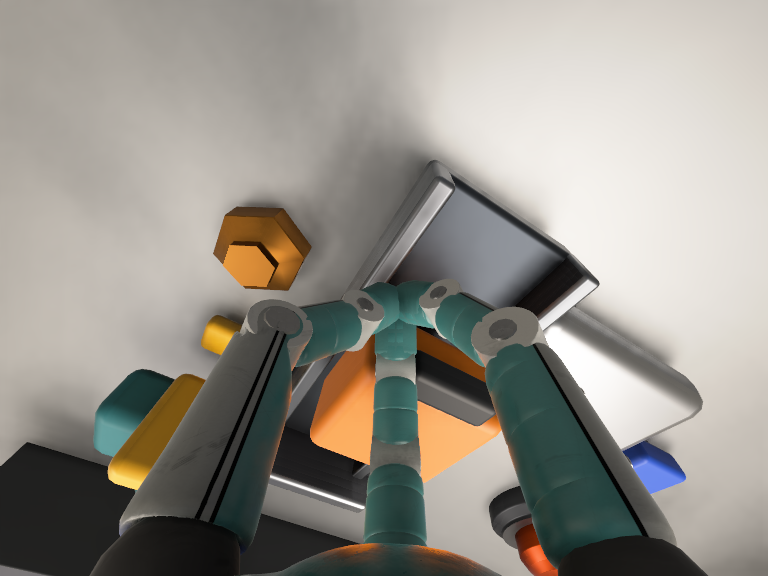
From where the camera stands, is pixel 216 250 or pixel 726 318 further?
pixel 726 318

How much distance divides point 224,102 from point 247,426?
7.85 inches

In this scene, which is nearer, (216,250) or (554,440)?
(554,440)

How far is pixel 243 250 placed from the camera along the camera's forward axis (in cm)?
20.0

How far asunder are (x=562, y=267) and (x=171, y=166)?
26.0 cm

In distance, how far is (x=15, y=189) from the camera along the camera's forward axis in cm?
22.4

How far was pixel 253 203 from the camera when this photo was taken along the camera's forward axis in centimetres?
21.7

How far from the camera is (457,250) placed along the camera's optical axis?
0.185 metres

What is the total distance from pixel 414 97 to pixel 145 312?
29.2cm

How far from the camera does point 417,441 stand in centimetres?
11.2

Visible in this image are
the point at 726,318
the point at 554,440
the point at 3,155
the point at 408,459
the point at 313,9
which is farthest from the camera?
the point at 726,318

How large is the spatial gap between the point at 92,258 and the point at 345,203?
0.221m

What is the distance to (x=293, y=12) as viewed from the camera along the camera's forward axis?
0.520 feet

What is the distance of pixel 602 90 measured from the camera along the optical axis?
0.167 meters

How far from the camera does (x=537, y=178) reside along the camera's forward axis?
19.4cm

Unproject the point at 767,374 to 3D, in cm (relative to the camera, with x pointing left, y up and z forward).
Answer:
(-33.8, -7.6, 27.0)

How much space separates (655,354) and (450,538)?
1.519 feet

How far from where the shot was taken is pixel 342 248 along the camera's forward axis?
0.760ft

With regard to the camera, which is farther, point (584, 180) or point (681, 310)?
point (681, 310)

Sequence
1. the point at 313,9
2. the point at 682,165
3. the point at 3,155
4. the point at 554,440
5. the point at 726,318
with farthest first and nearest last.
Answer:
the point at 726,318
the point at 3,155
the point at 682,165
the point at 313,9
the point at 554,440

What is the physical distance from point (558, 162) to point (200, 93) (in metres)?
0.220

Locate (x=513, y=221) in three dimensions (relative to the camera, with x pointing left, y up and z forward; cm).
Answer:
(-7.4, 3.8, 17.4)

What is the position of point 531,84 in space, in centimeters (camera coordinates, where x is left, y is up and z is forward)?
(-8.1, 11.2, 16.8)
